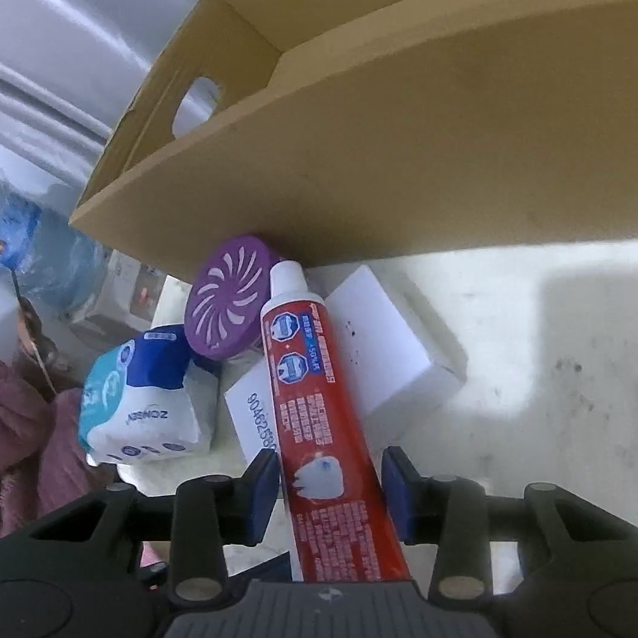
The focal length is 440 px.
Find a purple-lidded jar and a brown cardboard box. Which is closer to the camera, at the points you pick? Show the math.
Purple-lidded jar: pixel (229, 295), depth ≈ 20.6 cm
Brown cardboard box: pixel (416, 96), depth ≈ 10.5 cm
Comparison: 10.5 < 20.6
Closer: brown cardboard box
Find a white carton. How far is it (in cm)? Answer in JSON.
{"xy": [399, 376], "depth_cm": 16.4}
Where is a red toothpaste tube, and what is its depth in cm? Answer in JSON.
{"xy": [346, 540], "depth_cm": 11.7}
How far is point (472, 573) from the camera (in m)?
0.06
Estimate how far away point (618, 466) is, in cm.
13.3
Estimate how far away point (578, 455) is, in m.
0.14
